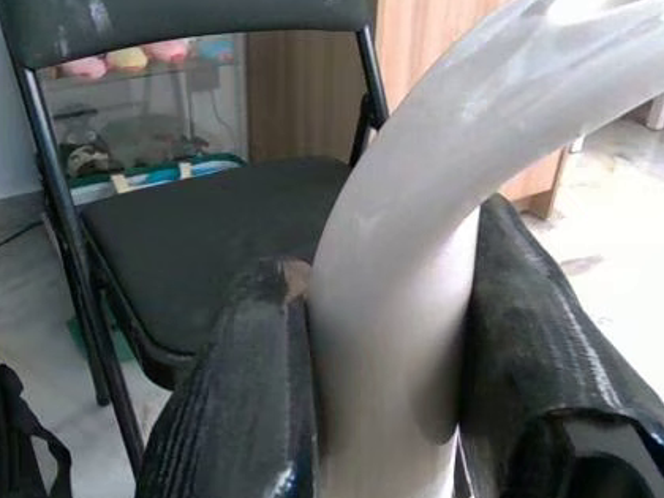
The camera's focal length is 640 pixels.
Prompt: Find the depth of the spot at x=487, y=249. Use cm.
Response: 7.6 centimetres

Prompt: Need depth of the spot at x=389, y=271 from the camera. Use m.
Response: 0.067 metres

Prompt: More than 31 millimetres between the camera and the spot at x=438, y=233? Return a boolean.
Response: True

